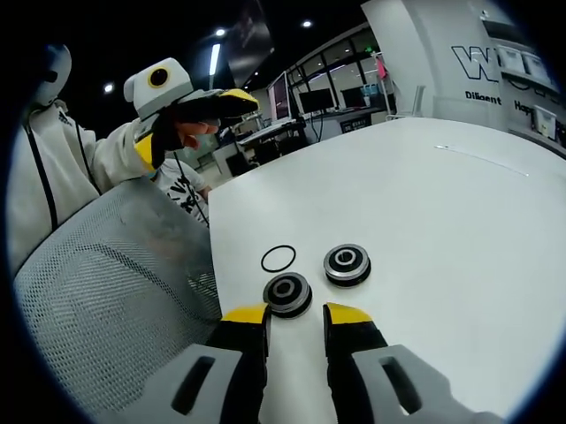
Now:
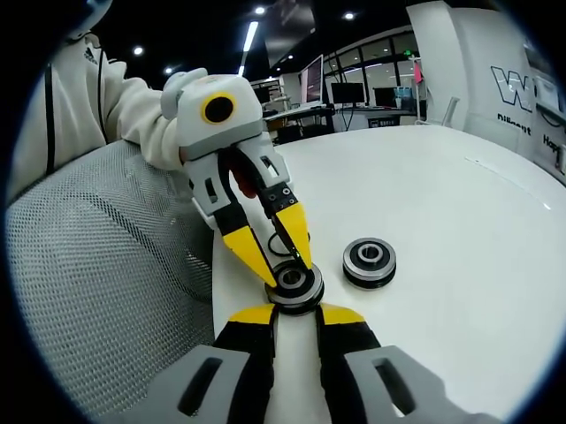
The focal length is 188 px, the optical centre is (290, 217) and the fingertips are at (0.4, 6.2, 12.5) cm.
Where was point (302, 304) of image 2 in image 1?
[294, 309]
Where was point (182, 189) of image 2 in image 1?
[178, 226]
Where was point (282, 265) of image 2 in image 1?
[275, 279]
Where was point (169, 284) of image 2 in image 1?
[181, 314]
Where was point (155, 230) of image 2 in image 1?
[161, 267]
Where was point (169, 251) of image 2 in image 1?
[177, 284]
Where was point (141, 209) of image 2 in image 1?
[147, 252]
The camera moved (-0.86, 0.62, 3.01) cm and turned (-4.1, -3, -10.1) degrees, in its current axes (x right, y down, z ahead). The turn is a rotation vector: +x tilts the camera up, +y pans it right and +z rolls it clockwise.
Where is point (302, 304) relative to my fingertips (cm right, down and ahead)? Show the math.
Match in image 1: (294, 309)
Lens distortion: too large to triangulate
Estimated depth: about 11.4 cm
Right of the camera: about 0.8 cm
Down from the camera: about 5.8 cm
Offset = (right, down, depth) - fingertips = (0.8, 5.8, 11.4) - (0.4, 6.2, 12.5) = (0.4, -0.4, -1.1) cm
If I closed now, would that point be between the fingertips? yes
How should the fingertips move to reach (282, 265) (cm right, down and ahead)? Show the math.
Match in image 1: (275, 279)
Lens distortion: small
Without the rotation = (275, 279) rotated by (4.1, 3, 10.1) degrees = (276, 262)
Parallax in x = 276 - 282 = -6 px, too small to triangulate
Estimated depth: about 14.1 cm
Right of the camera = (x - centre x) * depth / focal length = (282 - 290) * 14.1 / 188 = -0.6 cm
Down from the camera = (y - centre y) * depth / focal length = (265 - 217) * 14.1 / 188 = 3.6 cm
Offset = (right, down, depth) - fingertips = (-0.6, 3.6, 14.1) - (0.4, 6.2, 12.5) = (-1.0, -2.6, 1.6) cm
If I closed now, would that point be between the fingertips? no
